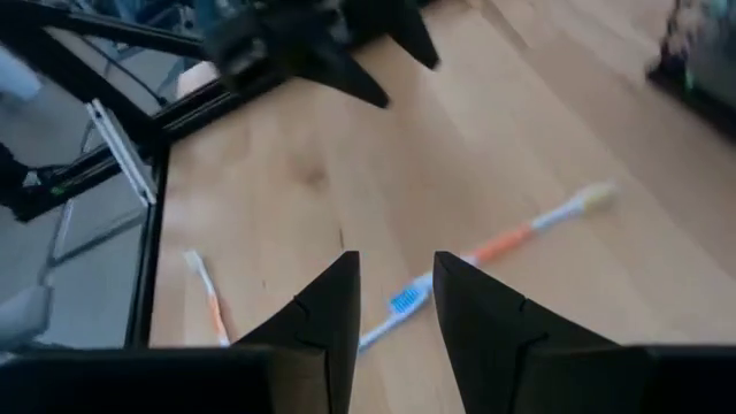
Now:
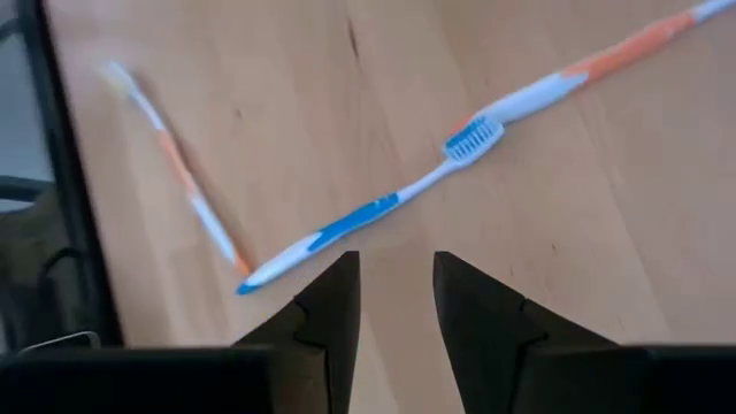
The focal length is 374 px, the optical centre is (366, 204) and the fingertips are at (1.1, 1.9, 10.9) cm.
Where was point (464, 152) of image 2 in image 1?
[401, 308]
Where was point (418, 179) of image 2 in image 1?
[374, 329]
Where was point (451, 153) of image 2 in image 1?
[393, 308]
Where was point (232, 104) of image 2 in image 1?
[262, 276]
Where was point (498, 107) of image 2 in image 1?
[422, 279]
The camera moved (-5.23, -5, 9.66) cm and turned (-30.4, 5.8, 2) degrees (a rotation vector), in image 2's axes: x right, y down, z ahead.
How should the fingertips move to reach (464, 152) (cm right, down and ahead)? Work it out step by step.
Match in image 1: (401, 308)
Lens distortion: small
Corrected for the turn = (401, 308) rotated by (30.4, -5.8, -2) degrees = (362, 104)
Shift in x = 362 - 464 = -102 px
Pixels from centre = 362 - 366 = -4 px
Depth = (focal length * move right - pixels from centre * move ahead) / shift = (374 * (-5.23) - (-4) * 9.66) / (-102) = (-1956.02 - (-38.64)) / (-102) = -1917.38 / (-102) = 18.8 cm
Right of the camera = (x - centre x) * depth / focal length = (464 - 366) * 18.8 / 374 = 4.9 cm
Down from the camera = (y - centre y) * depth / focal length = (152 - 204) * 18.8 / 374 = -2.6 cm
Offset = (right, down, depth) - fingertips = (4.9, -2.6, 18.8) - (1.1, 1.9, 10.9) = (3.8, -4.5, 7.9) cm
Between the fingers? no
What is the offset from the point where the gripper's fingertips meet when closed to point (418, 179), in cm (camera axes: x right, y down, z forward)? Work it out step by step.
Match in image 1: (374, 329)
Lens distortion: small
Corrected for the turn = (374, 329) rotated by (30.4, -5.8, -2) degrees = (336, 125)
Shift in x = 336 - 418 = -82 px
Pixels from centre = 336 - 366 = -30 px
Depth = (focal length * move right - pixels from centre * move ahead) / shift = (374 * (-5.23) - (-30) * 9.66) / (-82) = (-1956.02 - (-289.8)) / (-82) = -1666.22 / (-82) = 20.3 cm
Right of the camera = (x - centre x) * depth / focal length = (418 - 366) * 20.3 / 374 = 2.8 cm
Down from the camera = (y - centre y) * depth / focal length = (179 - 204) * 20.3 / 374 = -1.4 cm
Offset = (right, down, depth) - fingertips = (2.8, -1.4, 20.3) - (1.1, 1.9, 10.9) = (1.7, -3.3, 9.4) cm
Between the fingers? no
